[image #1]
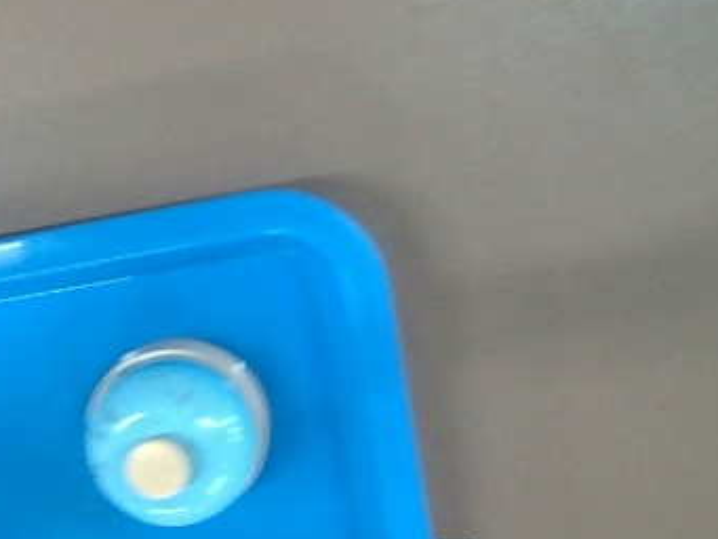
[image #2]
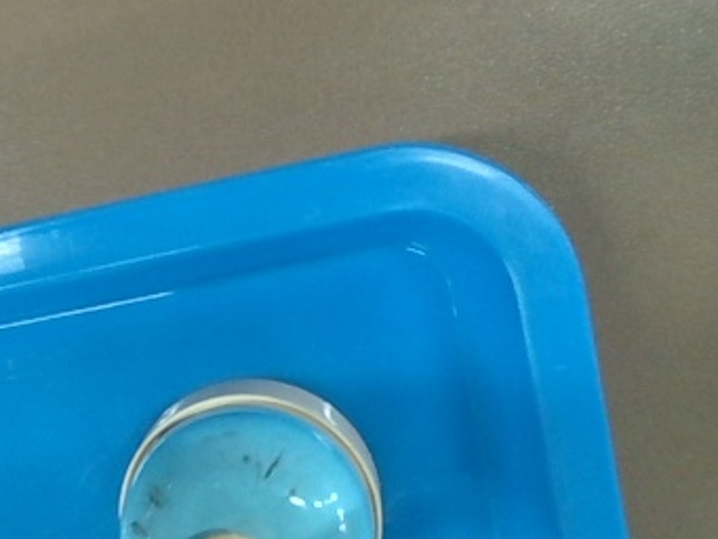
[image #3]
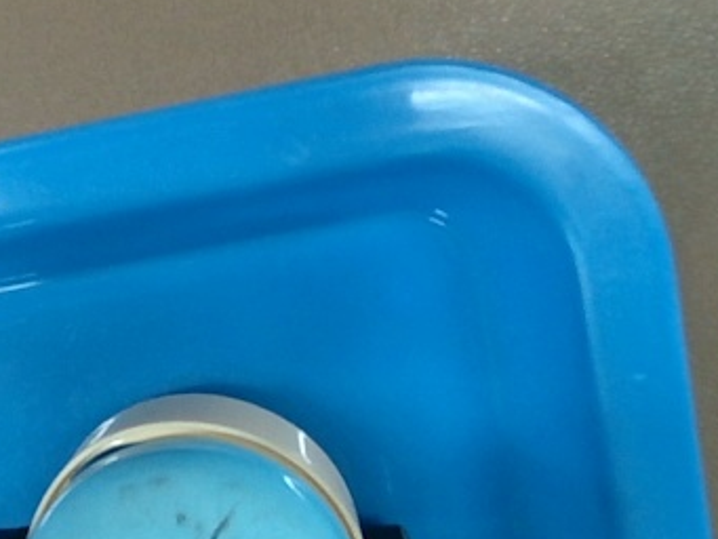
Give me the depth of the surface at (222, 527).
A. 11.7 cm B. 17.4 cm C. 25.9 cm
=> A
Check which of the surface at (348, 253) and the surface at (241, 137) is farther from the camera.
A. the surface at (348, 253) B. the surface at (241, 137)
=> A
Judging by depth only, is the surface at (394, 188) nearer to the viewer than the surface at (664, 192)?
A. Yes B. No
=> A
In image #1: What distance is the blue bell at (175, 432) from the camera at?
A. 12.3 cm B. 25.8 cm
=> B
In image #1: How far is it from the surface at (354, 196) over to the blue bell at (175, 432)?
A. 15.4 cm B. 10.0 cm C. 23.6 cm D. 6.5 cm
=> B
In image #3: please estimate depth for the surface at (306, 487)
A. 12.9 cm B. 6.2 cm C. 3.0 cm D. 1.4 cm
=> A
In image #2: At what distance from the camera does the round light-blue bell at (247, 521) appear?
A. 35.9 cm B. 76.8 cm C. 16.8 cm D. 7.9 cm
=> C
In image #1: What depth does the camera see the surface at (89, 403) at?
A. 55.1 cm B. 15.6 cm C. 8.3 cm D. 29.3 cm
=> D
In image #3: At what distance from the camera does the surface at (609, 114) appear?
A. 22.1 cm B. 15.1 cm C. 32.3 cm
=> B
